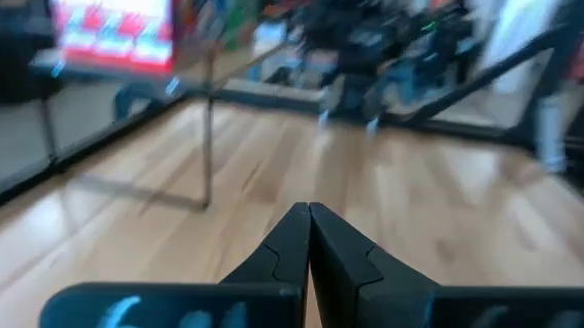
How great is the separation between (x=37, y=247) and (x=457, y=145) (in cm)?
70.1

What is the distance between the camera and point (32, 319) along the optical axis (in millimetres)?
240

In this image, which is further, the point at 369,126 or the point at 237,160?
the point at 369,126

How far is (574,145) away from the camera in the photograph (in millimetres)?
695

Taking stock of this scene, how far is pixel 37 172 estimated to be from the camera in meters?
0.385

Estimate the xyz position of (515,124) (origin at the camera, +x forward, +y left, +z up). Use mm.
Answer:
(704, -470, 84)

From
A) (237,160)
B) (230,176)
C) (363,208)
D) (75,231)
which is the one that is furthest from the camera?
(237,160)

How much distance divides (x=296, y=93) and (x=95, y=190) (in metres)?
0.523

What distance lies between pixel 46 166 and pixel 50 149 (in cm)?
2.1

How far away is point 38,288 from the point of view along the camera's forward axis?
264mm

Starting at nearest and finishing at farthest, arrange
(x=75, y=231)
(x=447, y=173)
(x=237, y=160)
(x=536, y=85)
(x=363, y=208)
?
(x=75, y=231)
(x=363, y=208)
(x=237, y=160)
(x=447, y=173)
(x=536, y=85)

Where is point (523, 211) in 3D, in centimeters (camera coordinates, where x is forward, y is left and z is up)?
(47.1, -32.4, -6.6)

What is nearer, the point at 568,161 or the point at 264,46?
the point at 264,46

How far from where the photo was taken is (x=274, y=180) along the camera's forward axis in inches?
18.46

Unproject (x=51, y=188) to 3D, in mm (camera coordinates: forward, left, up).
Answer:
(387, 291, -30)

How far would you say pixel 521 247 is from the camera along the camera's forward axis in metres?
0.393

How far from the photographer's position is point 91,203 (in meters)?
0.371

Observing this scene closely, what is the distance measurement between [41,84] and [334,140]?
45.6 centimetres

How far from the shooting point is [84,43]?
33.8 centimetres

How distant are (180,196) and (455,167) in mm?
457

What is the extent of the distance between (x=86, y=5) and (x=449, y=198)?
505mm

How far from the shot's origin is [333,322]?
7.5cm

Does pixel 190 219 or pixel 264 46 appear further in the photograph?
pixel 264 46
